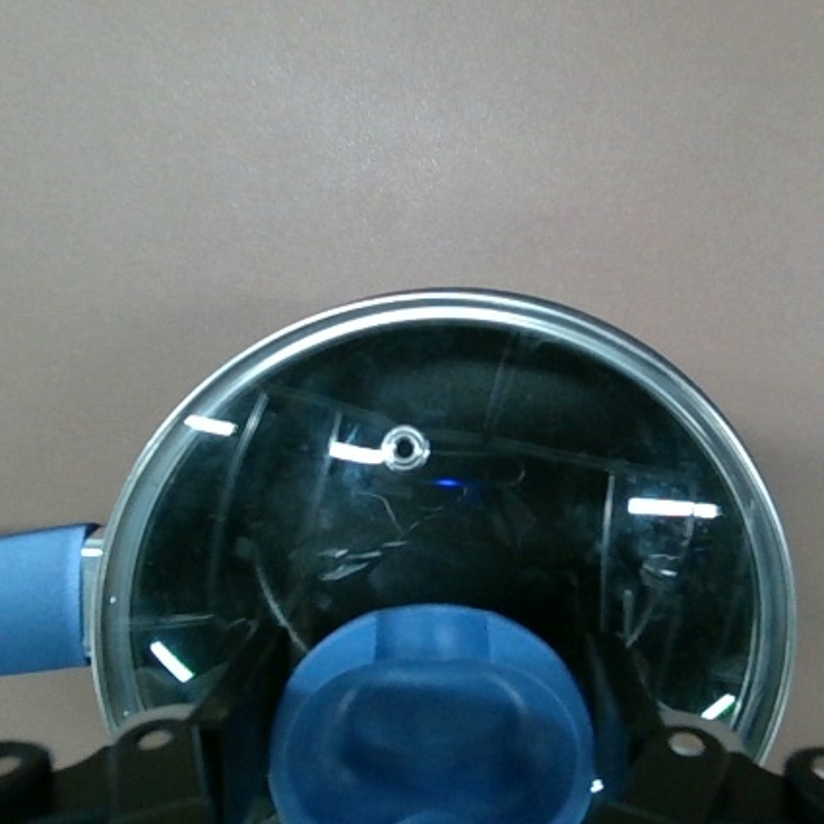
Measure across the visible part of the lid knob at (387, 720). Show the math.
Physical size: about 5.6 cm
Endpoints: (276, 720), (590, 720)
Apparent size = 590 - 276 = 314 px
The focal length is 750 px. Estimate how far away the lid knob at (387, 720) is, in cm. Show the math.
Depth = focal length * physical size / apparent size = 750 * 5.6 / 314 = 13.4 cm
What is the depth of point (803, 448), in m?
0.268
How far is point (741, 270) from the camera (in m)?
0.260
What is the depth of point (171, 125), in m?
0.252
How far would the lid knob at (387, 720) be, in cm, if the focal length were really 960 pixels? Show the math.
Depth = focal length * physical size / apparent size = 960 * 5.6 / 314 = 17.1 cm
